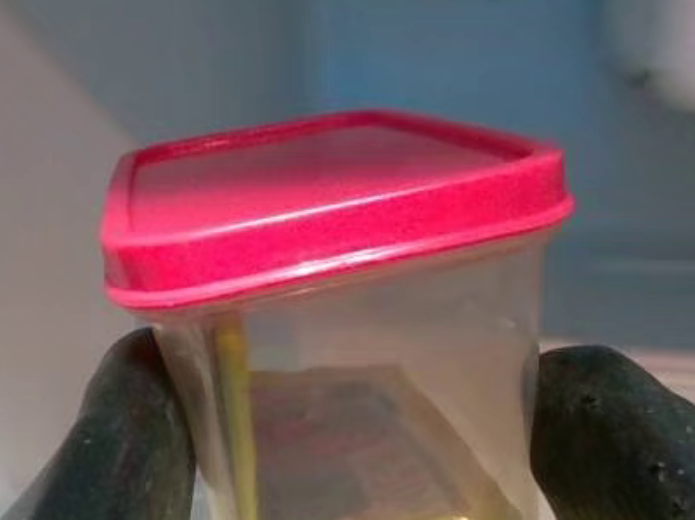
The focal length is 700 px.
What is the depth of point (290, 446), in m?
0.092
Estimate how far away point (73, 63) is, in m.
0.192
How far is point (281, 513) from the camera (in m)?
0.097
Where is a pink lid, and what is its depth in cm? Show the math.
Position in the image: (236, 214)
Endpoints: (103, 239), (561, 154)
Size in the image = √((561 - 103)² + (239 - 154)²) = 466 px
Real size ≈ 5.2 cm
Depth = focal length · real size / size in the image = 700 · 5.2 / 466 = 7.8 cm
